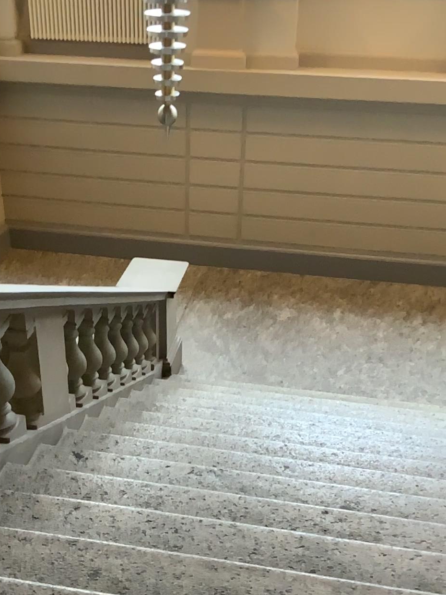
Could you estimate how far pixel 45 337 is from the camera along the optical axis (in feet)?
11.7

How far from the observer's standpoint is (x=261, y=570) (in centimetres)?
236

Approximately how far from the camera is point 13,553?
2272mm

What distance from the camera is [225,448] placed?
394cm

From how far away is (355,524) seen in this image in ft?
9.66

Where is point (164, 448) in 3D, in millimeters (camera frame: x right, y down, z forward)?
(-295, 759, 3791)

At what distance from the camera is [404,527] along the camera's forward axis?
2.94 m

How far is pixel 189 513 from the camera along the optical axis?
9.29 feet

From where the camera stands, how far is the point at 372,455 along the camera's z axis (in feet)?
13.3

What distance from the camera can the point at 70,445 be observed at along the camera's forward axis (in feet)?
11.8

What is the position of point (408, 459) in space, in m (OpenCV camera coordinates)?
(0.97, 0.85, 4.00)
